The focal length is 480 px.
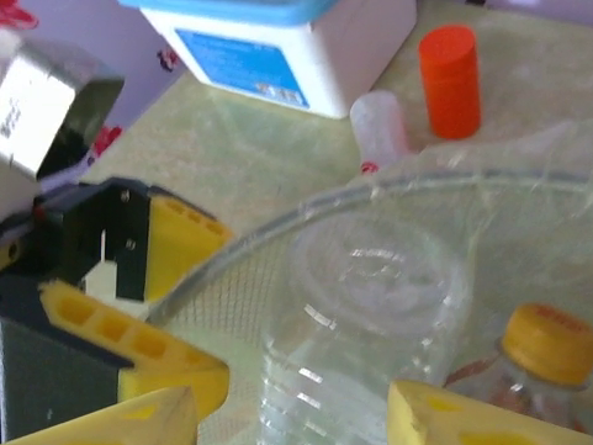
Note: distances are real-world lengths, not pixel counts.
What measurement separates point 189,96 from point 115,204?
51.5 centimetres

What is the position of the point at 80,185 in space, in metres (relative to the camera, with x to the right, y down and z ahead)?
(-0.104, -0.018, 0.227)

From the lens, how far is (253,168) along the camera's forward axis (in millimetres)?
592

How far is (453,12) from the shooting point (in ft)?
2.019

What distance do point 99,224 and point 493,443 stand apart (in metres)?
0.206

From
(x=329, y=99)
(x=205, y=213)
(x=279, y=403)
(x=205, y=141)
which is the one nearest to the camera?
(x=279, y=403)

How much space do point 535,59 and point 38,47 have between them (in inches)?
20.94

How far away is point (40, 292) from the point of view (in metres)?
0.138

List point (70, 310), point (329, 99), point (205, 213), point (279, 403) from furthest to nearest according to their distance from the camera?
point (329, 99) → point (205, 213) → point (279, 403) → point (70, 310)

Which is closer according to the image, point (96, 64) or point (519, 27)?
point (96, 64)

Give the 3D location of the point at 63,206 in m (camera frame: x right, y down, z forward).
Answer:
(-0.098, -0.007, 0.199)

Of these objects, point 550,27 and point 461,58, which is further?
point 550,27

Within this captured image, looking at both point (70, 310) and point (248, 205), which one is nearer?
point (70, 310)

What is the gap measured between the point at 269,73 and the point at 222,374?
471 mm

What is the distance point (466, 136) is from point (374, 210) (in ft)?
1.234

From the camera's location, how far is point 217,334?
183mm

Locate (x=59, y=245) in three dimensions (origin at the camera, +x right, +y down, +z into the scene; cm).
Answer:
(-9.6, 1.0, 19.1)

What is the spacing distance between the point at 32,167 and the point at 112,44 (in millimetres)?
666

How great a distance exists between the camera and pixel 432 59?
1.434 feet

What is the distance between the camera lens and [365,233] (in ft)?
0.545

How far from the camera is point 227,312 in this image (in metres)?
0.183

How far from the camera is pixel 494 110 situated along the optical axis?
51.6 cm

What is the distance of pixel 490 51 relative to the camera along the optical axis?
561 mm
